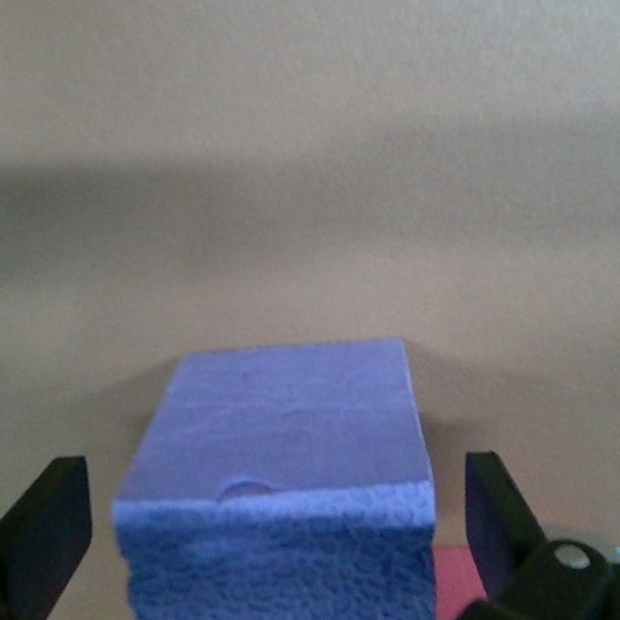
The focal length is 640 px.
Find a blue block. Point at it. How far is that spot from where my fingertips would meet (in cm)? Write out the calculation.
Where the fingertips would meet: pixel (280, 462), depth ~ 16.4 cm
Blue block: pixel (276, 500), depth ~ 11.1 cm
Ahead = object depth - fingertip depth = 11.1 - 16.4 = -5.3 cm
Right of the fingertips ~ 0.3 cm
Down from the fingertips ~ -1.3 cm
Total distance = sqrt(ahead**2 + right**2 + down**2) = sqrt((-5.3)**2 + 0.3**2 + (-1.3)**2) = 5.5 cm
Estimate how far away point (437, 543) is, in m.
0.186
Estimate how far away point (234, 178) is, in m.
0.158
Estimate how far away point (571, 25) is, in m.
0.147
